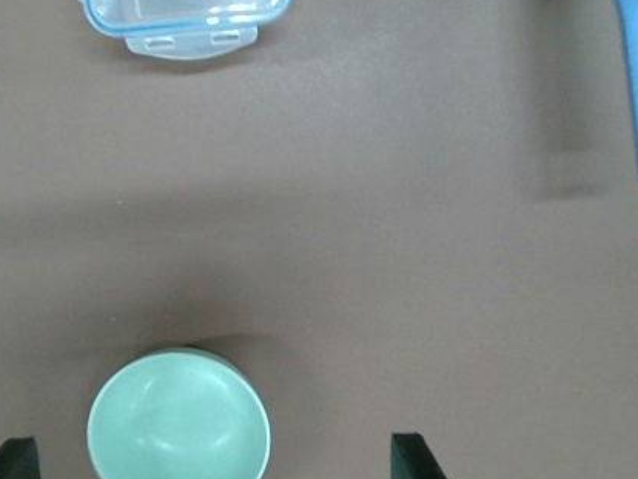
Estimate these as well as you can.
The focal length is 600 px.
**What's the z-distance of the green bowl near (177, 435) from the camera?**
About 47.1 cm.

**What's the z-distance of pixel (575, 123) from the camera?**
About 45.1 cm.

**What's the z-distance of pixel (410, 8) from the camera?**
About 42.7 cm.

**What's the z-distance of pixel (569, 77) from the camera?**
About 44.4 cm.

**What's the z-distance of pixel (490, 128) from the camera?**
About 44.7 cm.

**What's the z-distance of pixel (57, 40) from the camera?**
About 41.1 cm.

